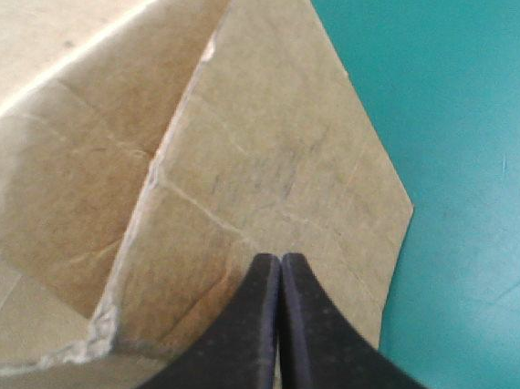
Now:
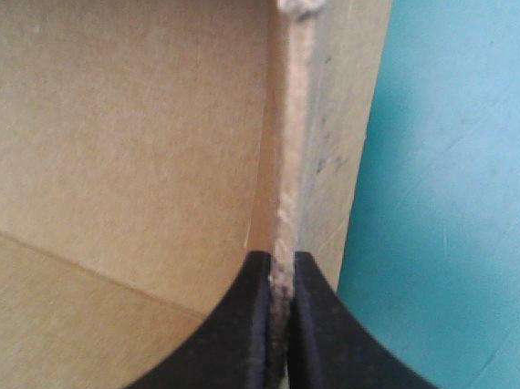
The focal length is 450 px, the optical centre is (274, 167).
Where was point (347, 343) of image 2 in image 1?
on the gripper
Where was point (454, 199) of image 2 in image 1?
[498, 140]
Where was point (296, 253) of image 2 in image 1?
moved
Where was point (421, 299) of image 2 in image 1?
[455, 223]
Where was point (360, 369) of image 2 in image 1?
on the gripper
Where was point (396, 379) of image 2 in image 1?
on the gripper
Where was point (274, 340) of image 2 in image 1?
on the gripper
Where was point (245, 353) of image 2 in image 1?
on the gripper
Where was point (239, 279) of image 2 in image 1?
on the gripper
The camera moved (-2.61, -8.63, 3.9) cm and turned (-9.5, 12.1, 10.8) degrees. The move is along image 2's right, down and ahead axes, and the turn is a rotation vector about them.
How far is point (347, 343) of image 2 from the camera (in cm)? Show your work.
In image 1: it moves with the camera, so can't triangulate
Estimated depth ≈ 7.8 cm
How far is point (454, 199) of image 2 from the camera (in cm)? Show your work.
In image 1: (498, 140)
Lens distortion: small
Corrected for the turn = (498, 140) rotated by (9.5, -12.1, -10.8) degrees = (379, 37)
Disparity in y = 37 - 199 = -162 px
Pixels from centre = 37 - 167 = -130 px
Depth = (focal length * move down - pixels from centre * move ahead) / disparity = (450 * (-8.63) - (-130) * 3.9) / (-162) = (-3883.5 - (-507)) / (-162) = -3376.5 / (-162) = 20.8 cm
